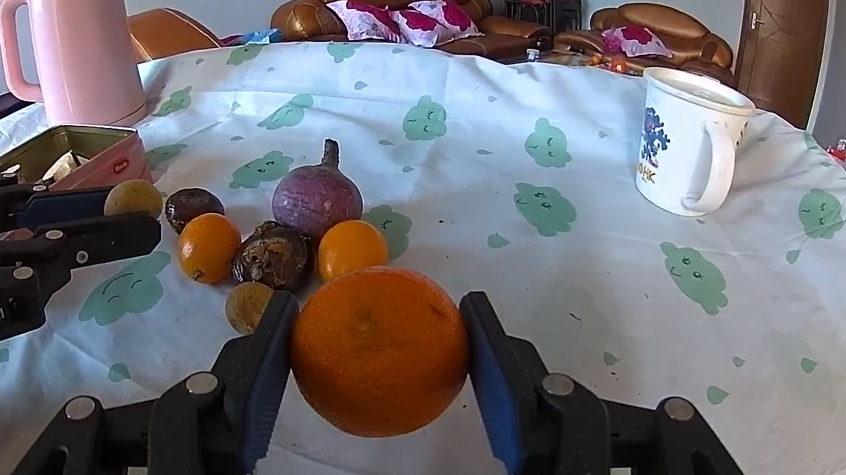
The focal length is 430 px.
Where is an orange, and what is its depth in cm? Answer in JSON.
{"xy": [380, 341], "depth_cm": 9.2}
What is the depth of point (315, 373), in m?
0.093
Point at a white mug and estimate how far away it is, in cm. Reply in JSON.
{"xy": [696, 119], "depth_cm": 23.0}
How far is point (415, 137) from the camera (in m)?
0.387
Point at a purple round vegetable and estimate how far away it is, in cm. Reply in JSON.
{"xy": [315, 198], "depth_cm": 22.5}
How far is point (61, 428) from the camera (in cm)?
5.4
